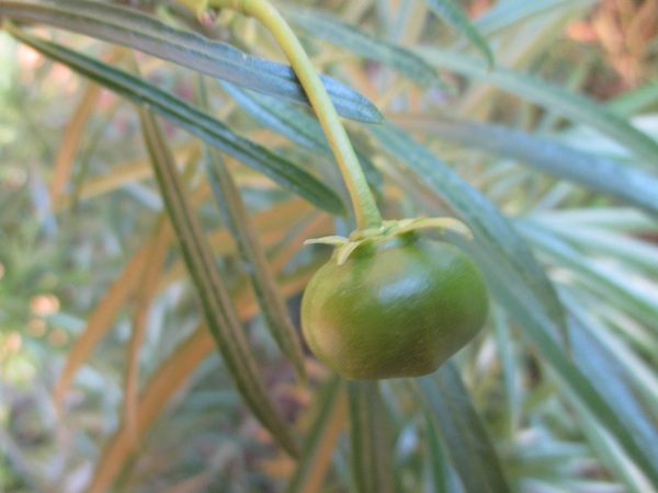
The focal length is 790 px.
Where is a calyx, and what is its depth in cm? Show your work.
Position in the image: (387, 234)
Endpoints: (304, 243), (464, 224)
Apparent size = √((464 − 304)² + (243 − 224)²) = 161 px
Real size ≈ 2.8 cm
Depth = focal length × real size ÷ apparent size = 790 × 2.8 ÷ 161 = 13.7 cm
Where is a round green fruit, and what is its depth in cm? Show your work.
Position in the image: (394, 308)
Endpoints: (304, 330), (484, 286)
Apparent size = √((484 − 304)² + (330 − 286)²) = 185 px
Real size ≈ 3.1 cm
Depth = focal length × real size ÷ apparent size = 790 × 3.1 ÷ 185 = 13.2 cm
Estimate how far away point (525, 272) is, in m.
0.201
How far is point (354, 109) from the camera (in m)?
0.160
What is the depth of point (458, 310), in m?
0.135
